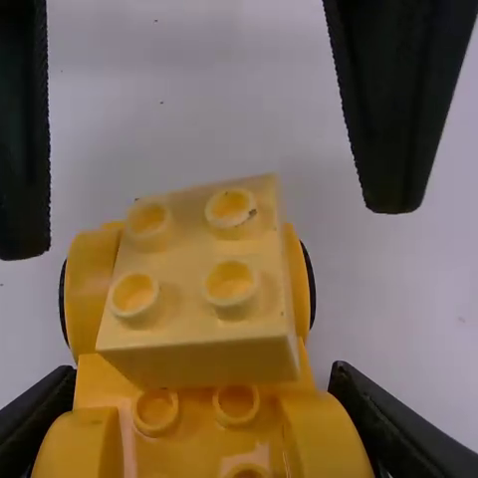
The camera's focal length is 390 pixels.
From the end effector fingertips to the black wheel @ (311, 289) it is 1.4 in.
